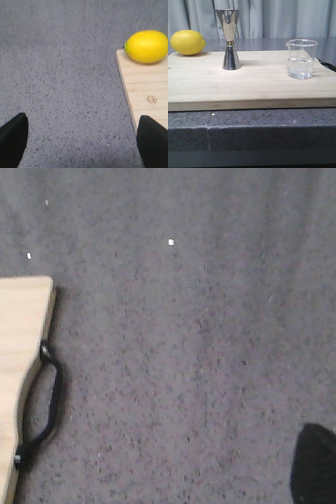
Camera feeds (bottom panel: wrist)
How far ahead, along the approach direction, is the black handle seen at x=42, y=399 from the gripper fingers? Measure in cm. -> 21.4
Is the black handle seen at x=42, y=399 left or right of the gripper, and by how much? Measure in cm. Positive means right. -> -8.2
